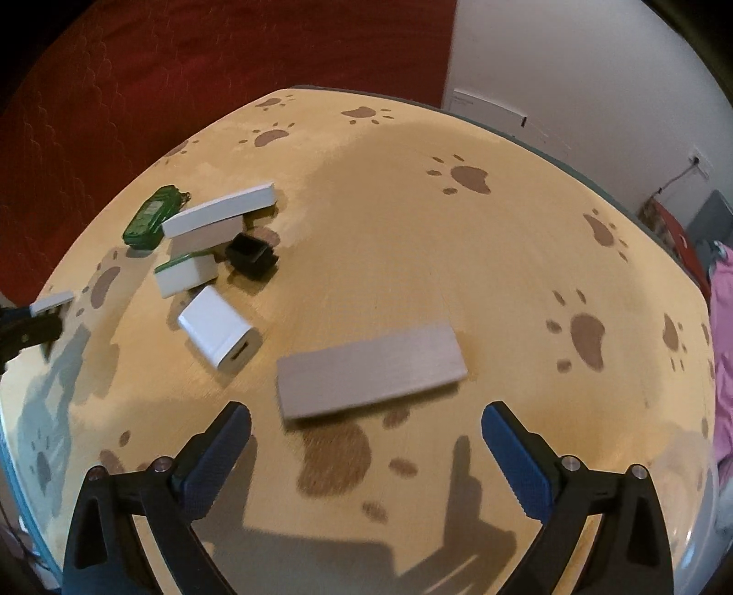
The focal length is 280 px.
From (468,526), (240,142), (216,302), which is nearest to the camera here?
(468,526)

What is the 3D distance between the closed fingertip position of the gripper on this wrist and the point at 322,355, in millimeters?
31

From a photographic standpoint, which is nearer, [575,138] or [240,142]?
[240,142]

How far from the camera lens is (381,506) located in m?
0.113

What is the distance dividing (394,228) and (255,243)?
0.092 meters

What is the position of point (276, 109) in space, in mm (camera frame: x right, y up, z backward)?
(-127, 297, -294)

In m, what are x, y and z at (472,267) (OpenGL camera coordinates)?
(0.067, 0.036, -0.172)

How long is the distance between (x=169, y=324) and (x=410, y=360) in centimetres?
15.2

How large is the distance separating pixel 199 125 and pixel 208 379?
395mm

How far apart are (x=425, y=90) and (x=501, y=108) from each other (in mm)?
448

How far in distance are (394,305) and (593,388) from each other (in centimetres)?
14.2

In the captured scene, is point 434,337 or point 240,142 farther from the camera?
point 240,142

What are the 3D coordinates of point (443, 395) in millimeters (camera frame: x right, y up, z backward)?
(38, -37, -137)

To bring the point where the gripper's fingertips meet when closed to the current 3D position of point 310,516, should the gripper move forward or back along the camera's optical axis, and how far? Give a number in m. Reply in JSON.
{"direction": "back", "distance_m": 0.019}

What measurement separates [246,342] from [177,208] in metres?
0.166

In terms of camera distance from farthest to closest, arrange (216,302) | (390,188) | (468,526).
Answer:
(390,188) > (216,302) > (468,526)

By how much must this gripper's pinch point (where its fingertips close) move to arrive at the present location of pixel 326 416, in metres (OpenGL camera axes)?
(-0.021, -0.009, -0.003)

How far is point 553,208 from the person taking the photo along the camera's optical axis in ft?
0.675

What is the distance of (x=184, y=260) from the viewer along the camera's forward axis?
128 millimetres

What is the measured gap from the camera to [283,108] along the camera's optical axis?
11.63 inches

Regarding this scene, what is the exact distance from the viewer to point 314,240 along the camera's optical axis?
7.07 inches

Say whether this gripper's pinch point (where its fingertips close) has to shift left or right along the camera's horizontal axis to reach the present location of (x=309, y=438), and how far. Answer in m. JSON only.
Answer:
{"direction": "left", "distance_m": 0.029}

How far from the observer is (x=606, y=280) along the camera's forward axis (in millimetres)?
173

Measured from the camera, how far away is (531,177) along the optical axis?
0.225m

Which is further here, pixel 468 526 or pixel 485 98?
pixel 485 98

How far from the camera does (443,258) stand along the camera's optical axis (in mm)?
174

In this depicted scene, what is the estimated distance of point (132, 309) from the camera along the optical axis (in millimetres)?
156
